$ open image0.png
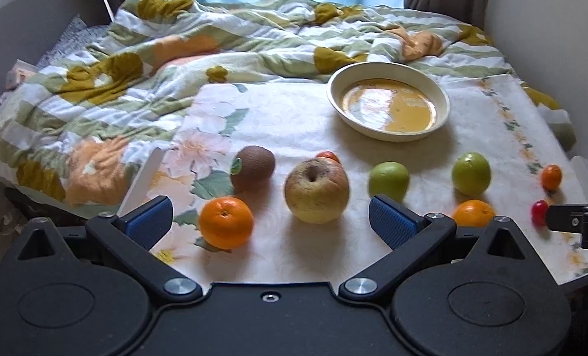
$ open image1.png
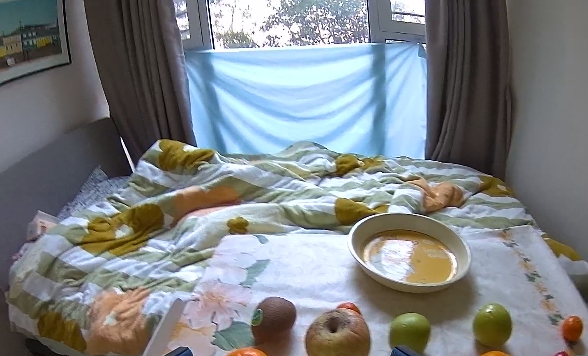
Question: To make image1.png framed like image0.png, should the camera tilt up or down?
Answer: down

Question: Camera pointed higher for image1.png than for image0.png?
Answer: yes

